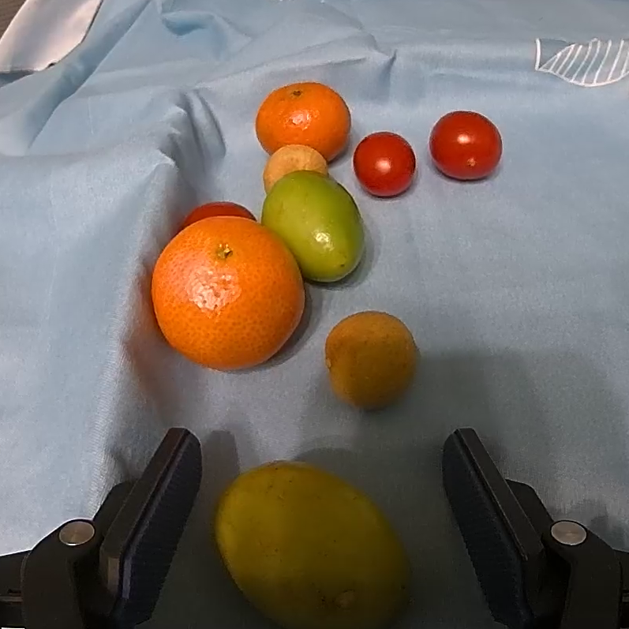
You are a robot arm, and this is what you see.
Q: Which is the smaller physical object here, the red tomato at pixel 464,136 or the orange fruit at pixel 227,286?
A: The red tomato
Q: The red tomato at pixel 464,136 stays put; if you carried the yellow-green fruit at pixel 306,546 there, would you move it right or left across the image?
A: Right
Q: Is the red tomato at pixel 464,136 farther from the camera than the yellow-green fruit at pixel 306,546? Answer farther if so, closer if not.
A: Farther
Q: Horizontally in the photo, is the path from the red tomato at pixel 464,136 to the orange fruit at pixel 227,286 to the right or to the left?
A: Left
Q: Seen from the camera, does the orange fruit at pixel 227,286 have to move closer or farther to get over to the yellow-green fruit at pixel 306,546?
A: Closer
